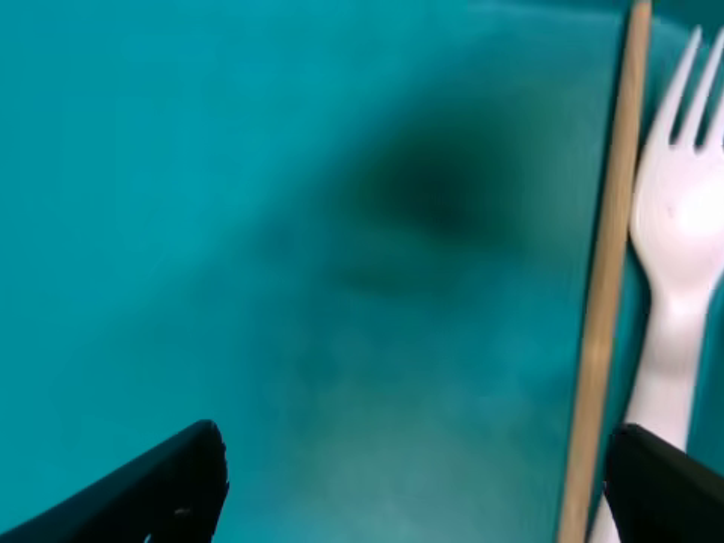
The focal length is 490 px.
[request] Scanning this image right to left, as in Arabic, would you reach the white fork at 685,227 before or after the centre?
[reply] before
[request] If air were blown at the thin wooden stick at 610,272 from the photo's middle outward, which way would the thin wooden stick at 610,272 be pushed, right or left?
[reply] right
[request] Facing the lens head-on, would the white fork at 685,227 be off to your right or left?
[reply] left
